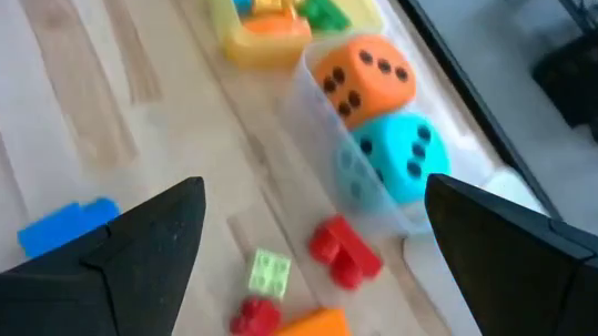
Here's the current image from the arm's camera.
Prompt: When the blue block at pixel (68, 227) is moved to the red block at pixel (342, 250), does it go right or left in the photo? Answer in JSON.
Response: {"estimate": "right"}

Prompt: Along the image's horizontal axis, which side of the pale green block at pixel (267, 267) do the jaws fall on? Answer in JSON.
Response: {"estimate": "right"}

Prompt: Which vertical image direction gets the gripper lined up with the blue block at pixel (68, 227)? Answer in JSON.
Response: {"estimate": "down"}

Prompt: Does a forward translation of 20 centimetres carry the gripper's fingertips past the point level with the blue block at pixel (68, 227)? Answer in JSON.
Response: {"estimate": true}

